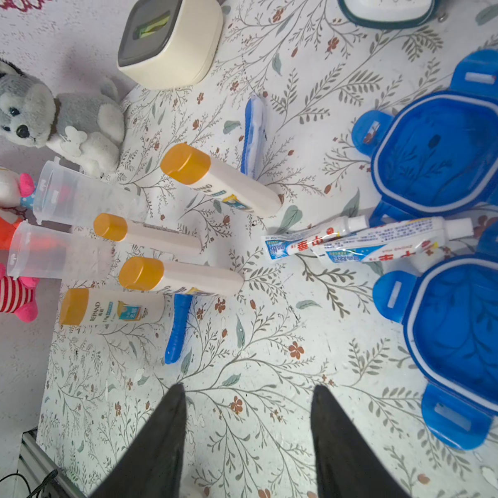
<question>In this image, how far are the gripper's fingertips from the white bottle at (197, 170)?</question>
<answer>6.2 in</answer>
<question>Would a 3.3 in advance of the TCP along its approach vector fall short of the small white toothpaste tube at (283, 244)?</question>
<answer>yes</answer>
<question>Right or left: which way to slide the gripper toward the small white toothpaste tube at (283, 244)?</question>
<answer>right</answer>
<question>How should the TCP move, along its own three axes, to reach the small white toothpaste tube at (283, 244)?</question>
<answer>1.2 in right, 1.1 in down, 6.6 in forward</answer>
